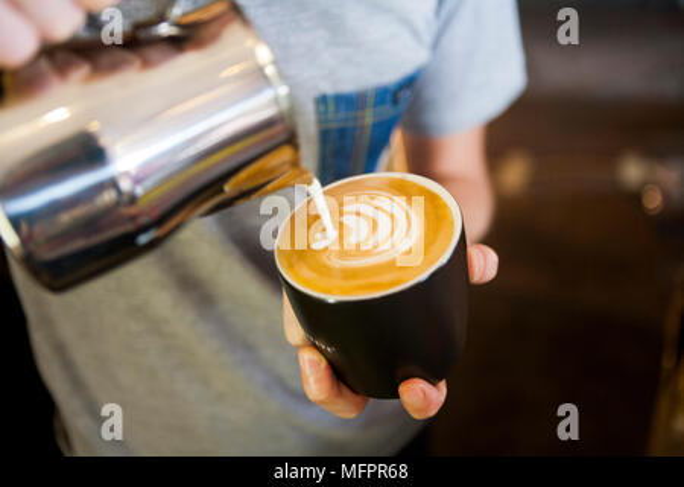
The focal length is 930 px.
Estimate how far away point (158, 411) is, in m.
0.59
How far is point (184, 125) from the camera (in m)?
0.38
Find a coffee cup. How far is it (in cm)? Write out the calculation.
Position in the image: (379, 279)
Opposite edges: (356, 177), (397, 396)
Size in pixels = sqrt((397 - 356)^2 + (396 - 177)^2) = 223 px
True size ≈ 10.5 cm
Depth = focal length * true size / size in pixels = 930 * 10.5 / 223 = 43.8 cm
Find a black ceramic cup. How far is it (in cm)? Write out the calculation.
Position in the image: (392, 321)
Opposite edges: (326, 358), (467, 280)
Size in pixels = sqrt((467 - 326)^2 + (358 - 280)^2) = 161 px
True size ≈ 7.4 cm
Depth = focal length * true size / size in pixels = 930 * 7.4 / 161 = 42.7 cm
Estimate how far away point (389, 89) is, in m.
0.53
